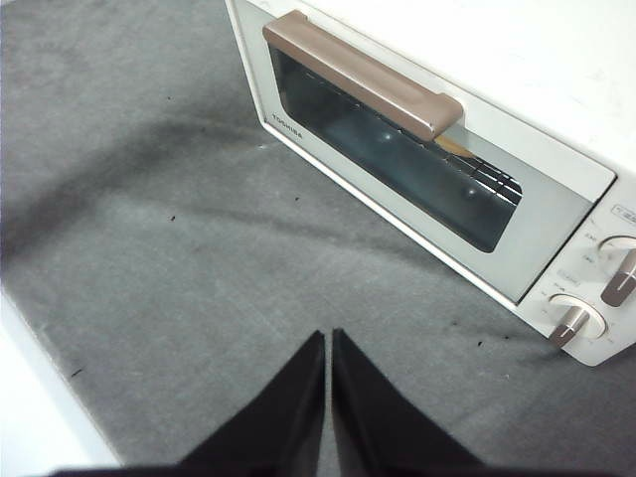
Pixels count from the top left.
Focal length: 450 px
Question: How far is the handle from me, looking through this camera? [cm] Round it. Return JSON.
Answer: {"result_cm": 24}

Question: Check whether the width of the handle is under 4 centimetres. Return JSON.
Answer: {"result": true}

